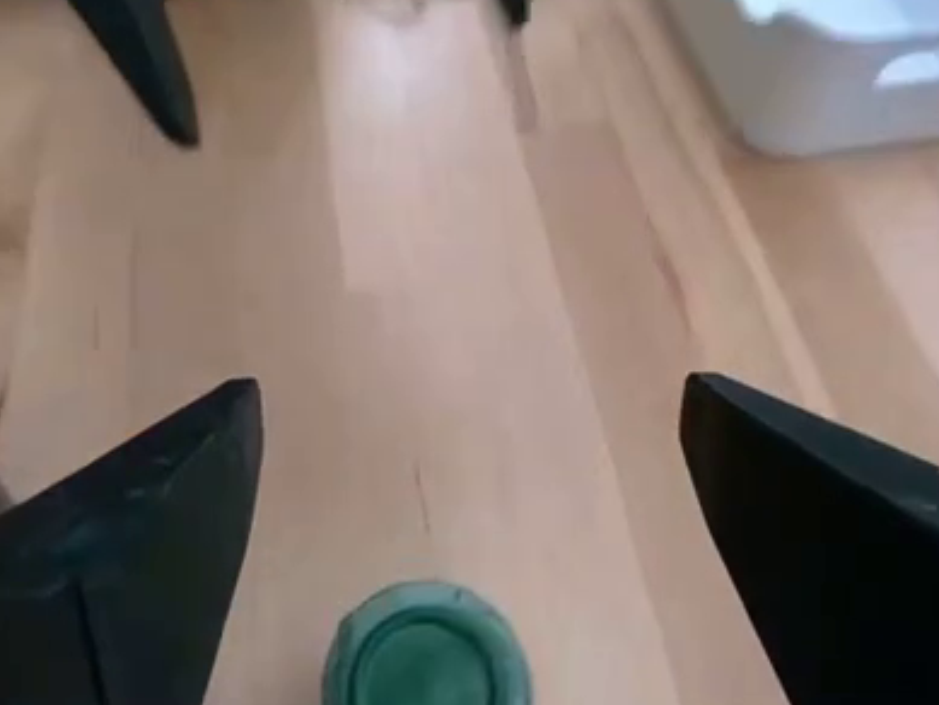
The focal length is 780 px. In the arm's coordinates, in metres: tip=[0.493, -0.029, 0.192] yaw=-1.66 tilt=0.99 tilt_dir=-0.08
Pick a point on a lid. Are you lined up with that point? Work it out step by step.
Lid: at (426, 660)
Where the gripper would land, going straight down: (449, 577)
Offset right in the picture ~ -0.005 m
Offset up in the picture ~ -0.018 m
Picture right, in the arm's axes = (cos(yaw), sin(yaw)) = (cos(-1.66), sin(-1.66)) = (-0.089, -0.996)
Picture up, in the arm's axes = (-sin(yaw), cos(yaw)) = (0.996, -0.089)
Move = offset right * picture right + offset up * picture up = -0.005 * (-0.089, -0.996) + (-0.018) * (0.996, -0.089) = (-0.017, 0.007) m
New position = tip + move = (0.493, -0.029) + (-0.017, 0.007) = (0.476, -0.022) m
Distance to move = sqrt((-0.017)**2 + 0.007**2) = 0.018 m
Lined up (within 0.02 m)? 0.018 < 0.02, so yes
